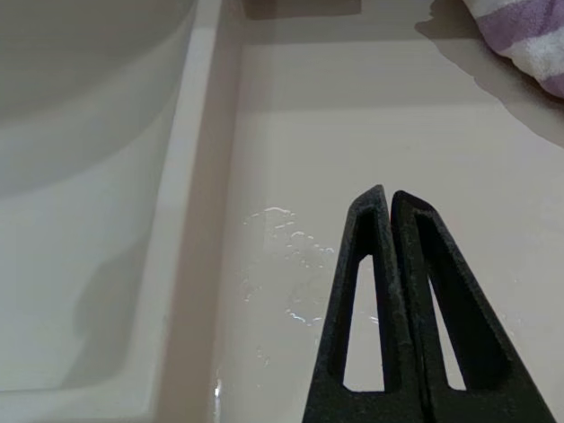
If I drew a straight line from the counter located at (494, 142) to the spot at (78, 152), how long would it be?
It's about 27.2 cm.
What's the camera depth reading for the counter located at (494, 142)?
34.2 cm.
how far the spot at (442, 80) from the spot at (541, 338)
Around 19.6 cm, point to point.
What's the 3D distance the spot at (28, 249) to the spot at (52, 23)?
Around 15.7 cm, point to point.
